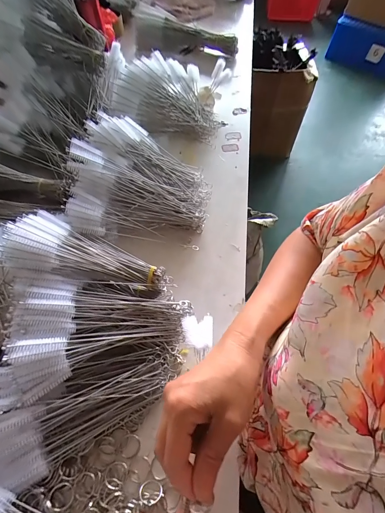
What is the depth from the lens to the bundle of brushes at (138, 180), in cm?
47.8
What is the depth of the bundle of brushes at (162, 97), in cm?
61.2
